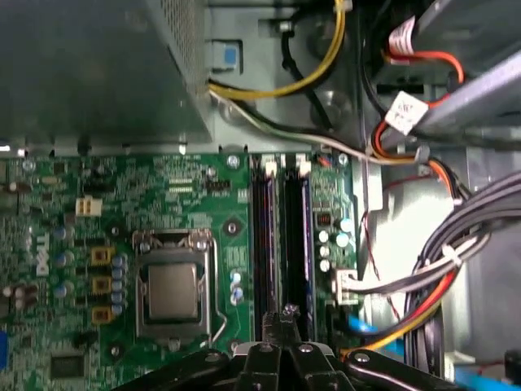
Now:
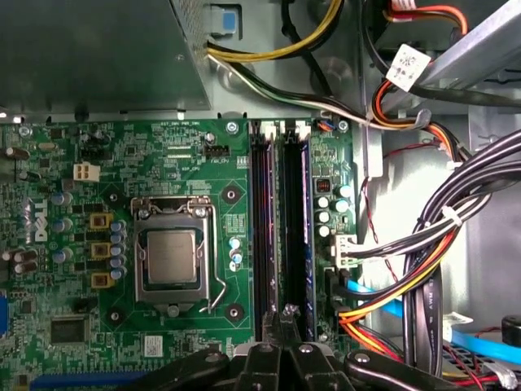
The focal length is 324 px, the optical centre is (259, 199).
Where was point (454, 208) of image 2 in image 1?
[454, 247]
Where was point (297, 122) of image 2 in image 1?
[297, 156]
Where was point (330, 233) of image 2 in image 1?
[330, 267]
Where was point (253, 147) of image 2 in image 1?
[254, 182]
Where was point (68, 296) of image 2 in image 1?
[69, 330]
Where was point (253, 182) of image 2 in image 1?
[254, 216]
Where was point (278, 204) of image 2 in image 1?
[278, 237]
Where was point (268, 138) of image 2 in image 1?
[268, 174]
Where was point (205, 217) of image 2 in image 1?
[206, 251]
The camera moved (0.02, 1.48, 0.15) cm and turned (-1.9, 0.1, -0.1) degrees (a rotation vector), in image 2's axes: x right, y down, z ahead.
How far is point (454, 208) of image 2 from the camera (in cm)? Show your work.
Same point in image 1: (454, 247)
Lens distortion: small
Without the rotation = (454, 247) rotated by (1.9, -0.1, 0.1) degrees = (452, 236)
Disparity in y = 236 - 208 = 28 px
Pixels from centre = 236 - 199 = 37 px
Depth = (focal length · move down - pixels from centre · move ahead) / disparity = (324 · 1.48 - 37 · 0.15) / 28 = (479.52 - 5.55) / 28 = 473.97 / 28 = 16.9 cm
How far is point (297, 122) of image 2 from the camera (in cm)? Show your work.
Same point in image 1: (297, 156)
Lens distortion: small
Without the rotation = (297, 156) rotated by (1.9, -0.1, 0.1) degrees = (297, 145)
Disparity in y = 145 - 122 = 23 px
Pixels from centre = 145 - 199 = -54 px
Depth = (focal length · move down - pixels from centre · move ahead) / disparity = (324 · 1.48 - (-54) · 0.15) / 23 = (479.52 - (-8.1)) / 23 = 487.62 / 23 = 21.2 cm
